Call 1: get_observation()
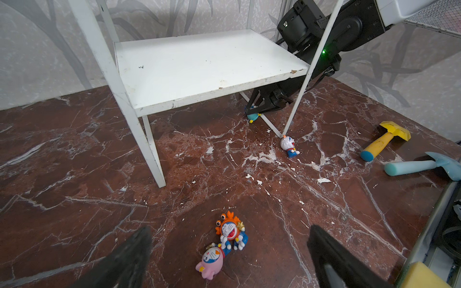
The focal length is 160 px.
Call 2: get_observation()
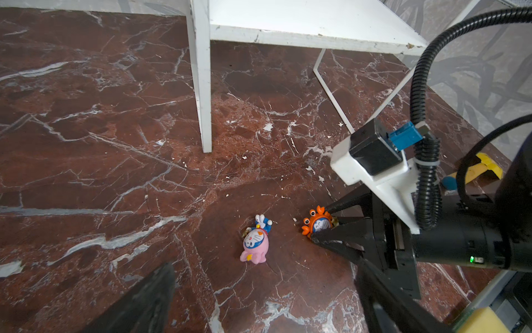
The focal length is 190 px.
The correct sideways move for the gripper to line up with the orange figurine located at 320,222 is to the right.
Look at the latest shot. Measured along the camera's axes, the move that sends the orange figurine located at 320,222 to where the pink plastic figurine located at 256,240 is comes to 8.0 centimetres to the left, 1.0 centimetres down and 2.8 centimetres back.
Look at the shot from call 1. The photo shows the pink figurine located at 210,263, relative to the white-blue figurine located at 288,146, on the left.
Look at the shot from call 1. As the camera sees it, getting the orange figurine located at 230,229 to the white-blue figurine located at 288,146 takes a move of 12.6 centimetres to the right, 11.2 centimetres up and 11.5 centimetres forward.
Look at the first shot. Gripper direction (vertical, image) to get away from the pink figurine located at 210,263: up.
